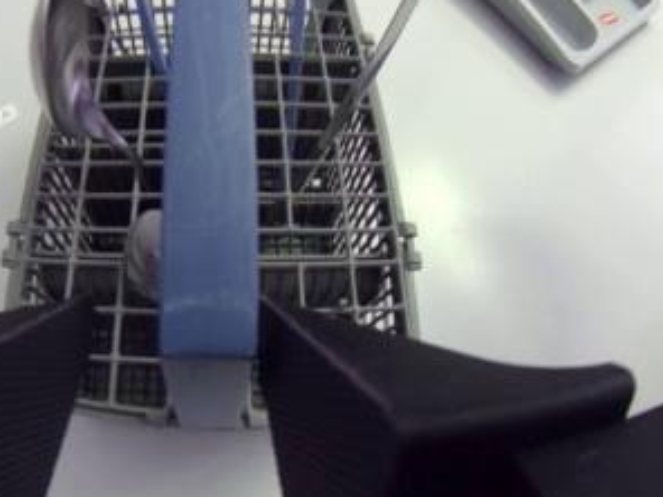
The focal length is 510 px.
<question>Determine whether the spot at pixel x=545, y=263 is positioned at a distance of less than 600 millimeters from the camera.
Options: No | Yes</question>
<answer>Yes</answer>
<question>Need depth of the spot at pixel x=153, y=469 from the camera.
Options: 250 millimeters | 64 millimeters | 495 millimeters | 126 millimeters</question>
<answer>250 millimeters</answer>
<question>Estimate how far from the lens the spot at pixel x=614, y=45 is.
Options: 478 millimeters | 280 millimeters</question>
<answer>478 millimeters</answer>
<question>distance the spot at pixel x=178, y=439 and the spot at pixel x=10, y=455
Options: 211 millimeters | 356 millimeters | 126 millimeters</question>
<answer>211 millimeters</answer>
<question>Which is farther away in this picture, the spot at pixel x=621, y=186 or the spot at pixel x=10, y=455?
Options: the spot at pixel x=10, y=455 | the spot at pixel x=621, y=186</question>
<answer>the spot at pixel x=621, y=186</answer>
